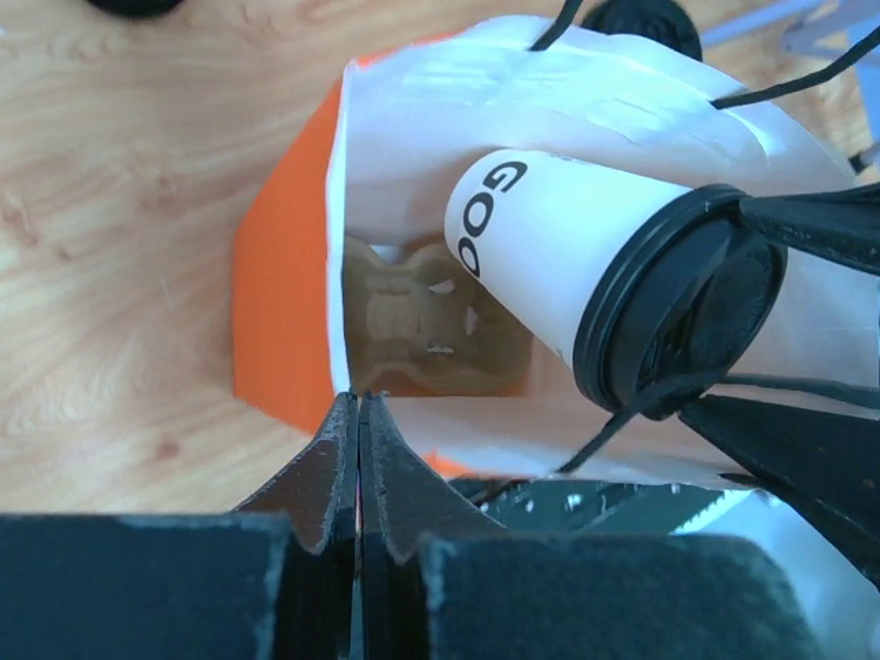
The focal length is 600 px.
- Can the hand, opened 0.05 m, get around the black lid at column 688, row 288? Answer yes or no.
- no
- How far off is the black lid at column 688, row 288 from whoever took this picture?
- It's roughly 7.4 in from the lens.
